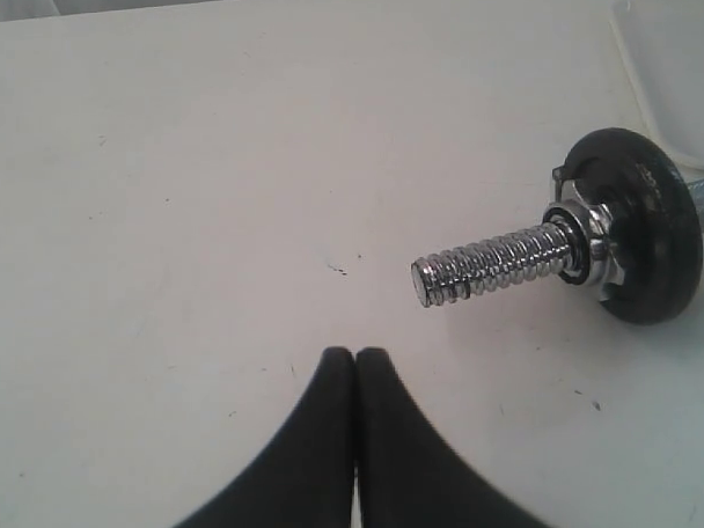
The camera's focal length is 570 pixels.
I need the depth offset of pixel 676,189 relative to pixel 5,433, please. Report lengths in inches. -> -1.8 in
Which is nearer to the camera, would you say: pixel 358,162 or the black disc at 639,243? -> The black disc at 639,243
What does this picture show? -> A dumbbell bar with a threaded end and a black plate lies on a scuffed, pale surface, with a dark gripper at the bottom and part of a whitish object in the top right corner.
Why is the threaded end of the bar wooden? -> It isn't wooden; the threaded end is shiny, silver-coloured metal.
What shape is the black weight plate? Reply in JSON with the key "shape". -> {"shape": "round"}
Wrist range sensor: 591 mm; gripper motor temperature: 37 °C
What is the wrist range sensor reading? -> 591 mm
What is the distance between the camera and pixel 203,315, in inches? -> 12.4 in
